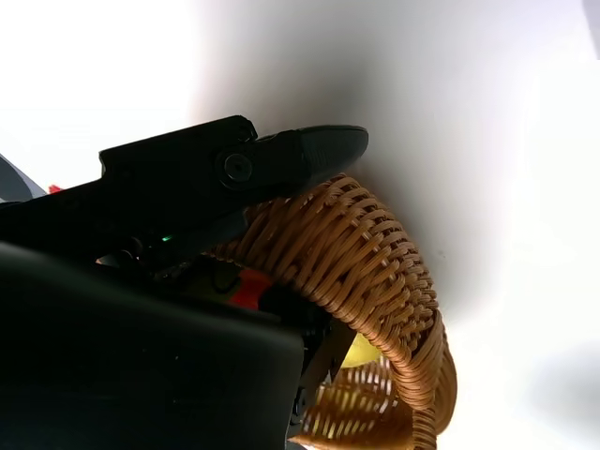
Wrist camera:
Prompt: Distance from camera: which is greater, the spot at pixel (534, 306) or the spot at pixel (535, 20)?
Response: spot at pixel (534, 306)

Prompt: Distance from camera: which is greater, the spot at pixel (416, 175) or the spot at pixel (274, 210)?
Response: spot at pixel (416, 175)

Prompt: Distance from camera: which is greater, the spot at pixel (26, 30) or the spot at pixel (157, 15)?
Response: spot at pixel (26, 30)

